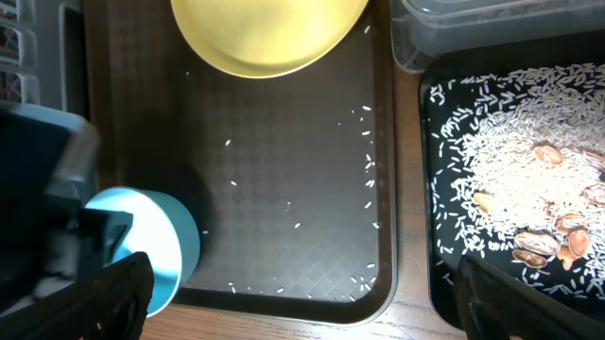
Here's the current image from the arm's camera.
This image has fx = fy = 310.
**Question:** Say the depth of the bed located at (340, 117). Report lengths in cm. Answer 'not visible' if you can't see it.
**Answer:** not visible

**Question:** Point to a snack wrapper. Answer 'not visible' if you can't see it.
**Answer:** not visible

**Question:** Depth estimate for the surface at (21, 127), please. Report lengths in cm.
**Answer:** 17.2 centimetres

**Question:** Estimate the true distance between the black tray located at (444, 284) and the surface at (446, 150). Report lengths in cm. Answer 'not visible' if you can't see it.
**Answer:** 10.6 centimetres

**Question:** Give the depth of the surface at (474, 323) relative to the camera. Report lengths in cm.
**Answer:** 8.5 centimetres

